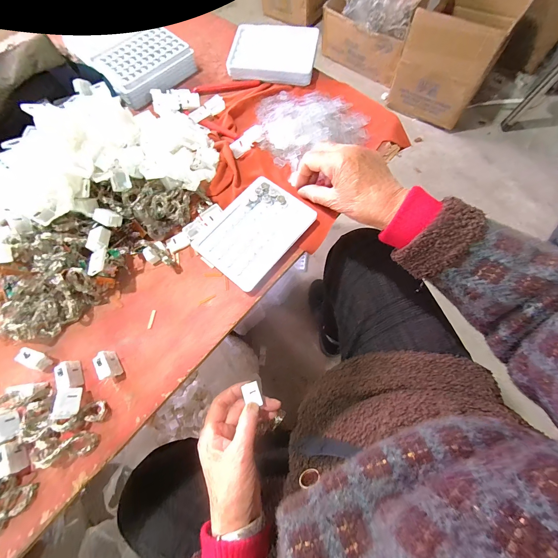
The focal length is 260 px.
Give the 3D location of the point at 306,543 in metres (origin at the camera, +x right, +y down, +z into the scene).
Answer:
(0.017, 0.160, 0.158)

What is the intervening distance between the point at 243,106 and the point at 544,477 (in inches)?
18.82

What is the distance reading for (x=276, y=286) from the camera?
30.42 inches

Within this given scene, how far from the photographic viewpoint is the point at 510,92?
1.13 meters

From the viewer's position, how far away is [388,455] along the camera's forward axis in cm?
19.2

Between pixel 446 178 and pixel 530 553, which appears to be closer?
pixel 530 553

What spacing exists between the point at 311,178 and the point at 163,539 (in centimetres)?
52.0

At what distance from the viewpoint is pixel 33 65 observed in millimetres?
323

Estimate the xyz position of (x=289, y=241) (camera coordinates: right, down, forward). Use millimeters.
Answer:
(13, -46, 317)

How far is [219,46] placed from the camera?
461mm

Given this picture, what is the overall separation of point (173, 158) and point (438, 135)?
3.599 feet

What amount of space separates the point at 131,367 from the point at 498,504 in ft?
1.03

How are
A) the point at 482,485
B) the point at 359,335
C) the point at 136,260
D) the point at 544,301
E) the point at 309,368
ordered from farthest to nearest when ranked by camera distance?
the point at 309,368 → the point at 359,335 → the point at 136,260 → the point at 544,301 → the point at 482,485

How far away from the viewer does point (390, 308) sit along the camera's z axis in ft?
1.22

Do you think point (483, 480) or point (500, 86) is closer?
point (483, 480)

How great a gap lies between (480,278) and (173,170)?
14.36 inches

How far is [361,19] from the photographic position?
1.07m

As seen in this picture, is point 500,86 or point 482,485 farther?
point 500,86

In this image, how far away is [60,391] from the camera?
261 millimetres

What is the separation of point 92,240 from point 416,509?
359 mm

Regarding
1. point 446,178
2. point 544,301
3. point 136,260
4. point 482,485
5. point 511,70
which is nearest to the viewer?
point 482,485

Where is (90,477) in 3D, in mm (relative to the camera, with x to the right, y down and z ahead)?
(-186, 195, 257)

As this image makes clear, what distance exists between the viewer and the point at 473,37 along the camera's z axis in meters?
0.78
